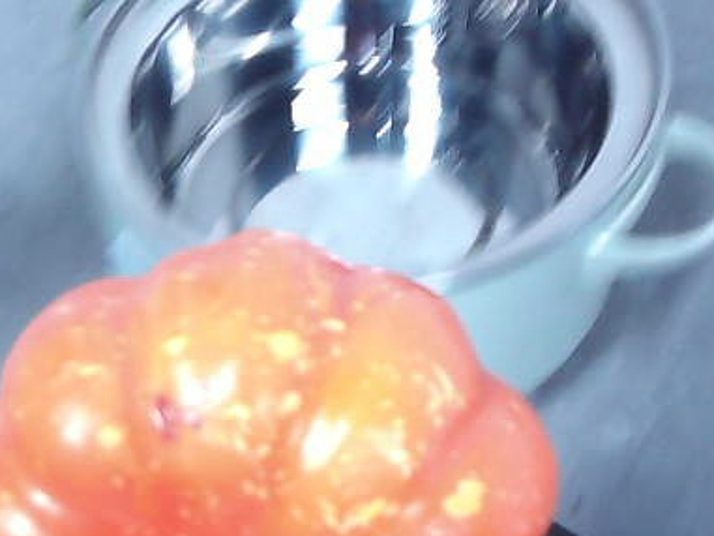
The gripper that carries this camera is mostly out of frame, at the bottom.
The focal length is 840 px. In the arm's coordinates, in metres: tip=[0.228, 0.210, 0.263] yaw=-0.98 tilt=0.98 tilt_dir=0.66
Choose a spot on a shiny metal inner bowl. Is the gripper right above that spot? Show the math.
Shiny metal inner bowl: pixel (381, 87)
Spot straight below the gripper: (235, 520)
Error right in the picture ~ 0.061 m
Error up in the picture ~ 0.330 m
Picture right, in the arm's axes = (cos(yaw), sin(yaw)) = (cos(-0.98), sin(-0.98)) = (0.557, -0.830)
Picture up, in the arm's axes = (-sin(yaw), cos(yaw)) = (0.830, 0.557)
Move = error right * picture right + error up * picture up = 0.061 * (0.557, -0.830) + 0.330 * (0.830, 0.557) = (0.308, 0.133) m
Target = tip + move = (0.228, 0.210) + (0.308, 0.133) = (0.536, 0.343) m
Distance to move = sqrt(0.308**2 + 0.133**2) = 0.335 m
Lined up (within 0.02 m)? 0.335 >= 0.02, so no
